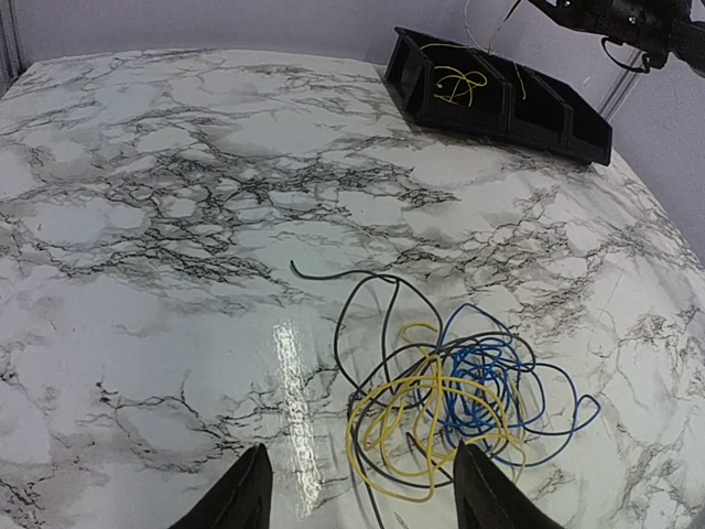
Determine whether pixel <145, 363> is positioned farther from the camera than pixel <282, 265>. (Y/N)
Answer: N.
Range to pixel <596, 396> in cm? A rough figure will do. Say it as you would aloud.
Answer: Twenty-five centimetres.
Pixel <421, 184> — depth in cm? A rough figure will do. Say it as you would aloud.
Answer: Thirty-five centimetres.
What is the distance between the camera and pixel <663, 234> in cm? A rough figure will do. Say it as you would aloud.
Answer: Forty-nine centimetres.
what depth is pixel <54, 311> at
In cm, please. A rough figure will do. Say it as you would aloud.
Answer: Eighteen centimetres.
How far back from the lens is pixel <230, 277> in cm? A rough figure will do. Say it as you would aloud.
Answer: Twenty-four centimetres.
